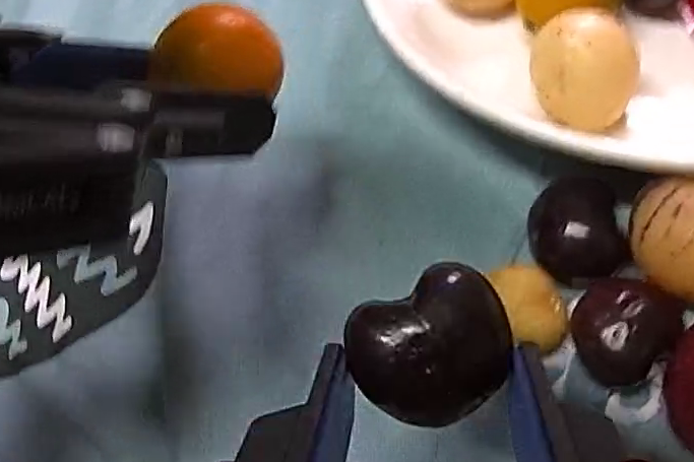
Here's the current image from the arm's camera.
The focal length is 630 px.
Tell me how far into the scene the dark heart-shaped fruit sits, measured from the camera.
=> 109 millimetres
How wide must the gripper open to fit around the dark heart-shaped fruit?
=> 31 millimetres
